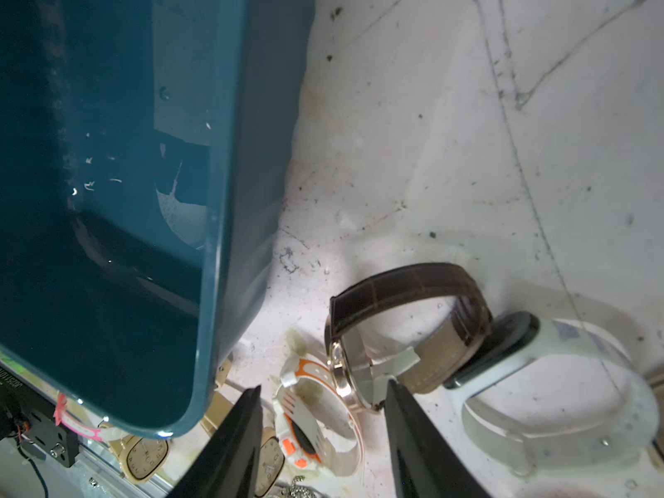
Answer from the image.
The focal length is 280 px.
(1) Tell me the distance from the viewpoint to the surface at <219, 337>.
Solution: Around 85mm.
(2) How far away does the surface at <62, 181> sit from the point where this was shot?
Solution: It's 157mm away.
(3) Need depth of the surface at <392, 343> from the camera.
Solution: The camera is 142mm from the surface at <392, 343>.
